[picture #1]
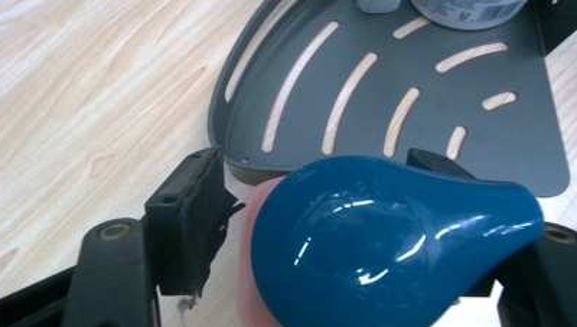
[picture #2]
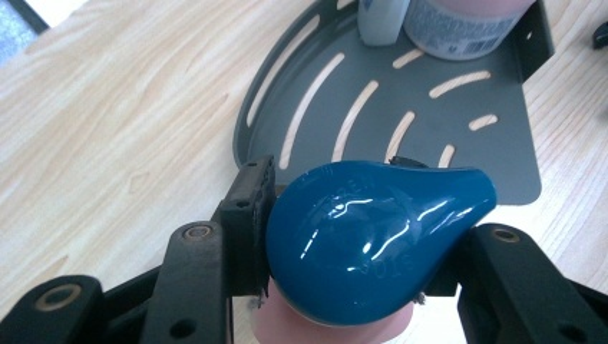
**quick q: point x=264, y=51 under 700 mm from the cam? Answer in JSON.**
{"answer": true}

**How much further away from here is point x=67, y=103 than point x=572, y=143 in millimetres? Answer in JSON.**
{"answer_mm": 36}

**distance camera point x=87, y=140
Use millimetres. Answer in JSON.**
{"answer_mm": 262}

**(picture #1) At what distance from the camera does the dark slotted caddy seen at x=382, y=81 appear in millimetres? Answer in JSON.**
{"answer_mm": 222}

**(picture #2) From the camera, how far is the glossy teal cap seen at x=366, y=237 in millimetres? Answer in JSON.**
{"answer_mm": 73}

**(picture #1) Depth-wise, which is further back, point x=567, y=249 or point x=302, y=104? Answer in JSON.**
{"answer": "point x=302, y=104"}

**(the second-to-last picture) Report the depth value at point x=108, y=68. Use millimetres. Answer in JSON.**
{"answer_mm": 240}

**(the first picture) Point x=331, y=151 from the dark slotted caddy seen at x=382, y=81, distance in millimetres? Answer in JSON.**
{"answer_mm": 66}

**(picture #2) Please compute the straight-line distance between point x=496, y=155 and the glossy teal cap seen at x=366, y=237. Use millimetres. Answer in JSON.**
{"answer_mm": 212}

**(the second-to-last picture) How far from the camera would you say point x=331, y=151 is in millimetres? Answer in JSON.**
{"answer_mm": 207}

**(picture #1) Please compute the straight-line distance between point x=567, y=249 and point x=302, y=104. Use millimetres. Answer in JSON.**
{"answer_mm": 173}

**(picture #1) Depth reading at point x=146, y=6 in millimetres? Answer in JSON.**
{"answer_mm": 256}

